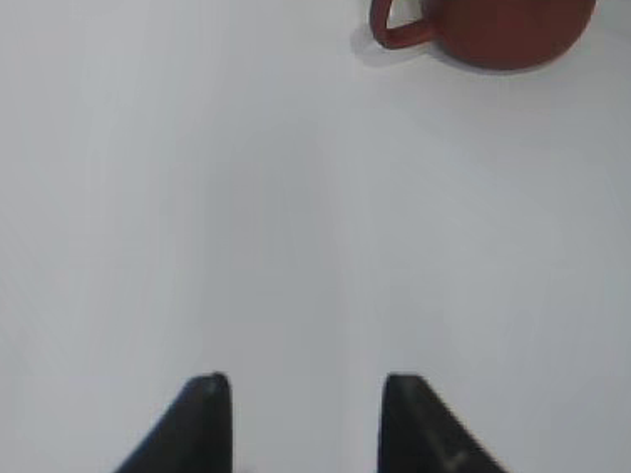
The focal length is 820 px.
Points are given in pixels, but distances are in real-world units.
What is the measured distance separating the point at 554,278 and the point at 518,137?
3.31 inches

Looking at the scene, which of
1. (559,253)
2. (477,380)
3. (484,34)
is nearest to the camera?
(477,380)

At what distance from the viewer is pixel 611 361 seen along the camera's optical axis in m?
0.319

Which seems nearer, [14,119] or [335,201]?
[335,201]

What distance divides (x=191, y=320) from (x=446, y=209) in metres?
0.124

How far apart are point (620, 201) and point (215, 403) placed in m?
0.305

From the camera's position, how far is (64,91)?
439mm

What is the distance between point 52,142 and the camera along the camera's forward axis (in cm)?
41.4

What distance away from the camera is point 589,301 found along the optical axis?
337mm

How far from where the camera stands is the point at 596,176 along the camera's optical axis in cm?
38.1

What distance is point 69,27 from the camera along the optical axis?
47.6 cm

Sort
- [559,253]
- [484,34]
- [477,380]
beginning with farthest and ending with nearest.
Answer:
1. [484,34]
2. [559,253]
3. [477,380]

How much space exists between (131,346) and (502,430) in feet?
0.485

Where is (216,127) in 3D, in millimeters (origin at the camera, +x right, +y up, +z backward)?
(-50, 55, -415)

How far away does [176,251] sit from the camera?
364 mm

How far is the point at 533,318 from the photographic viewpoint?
33.3 cm

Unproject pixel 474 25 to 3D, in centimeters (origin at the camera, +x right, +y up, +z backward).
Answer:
(7.8, 10.3, -40.4)

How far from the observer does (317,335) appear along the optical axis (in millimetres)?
333

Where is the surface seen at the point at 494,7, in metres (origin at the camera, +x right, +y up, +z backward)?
(0.085, 0.109, -0.394)

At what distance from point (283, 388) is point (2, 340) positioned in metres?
0.120

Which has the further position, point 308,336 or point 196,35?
point 196,35

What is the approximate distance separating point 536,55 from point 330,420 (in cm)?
22.0

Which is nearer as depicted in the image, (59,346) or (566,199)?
(59,346)
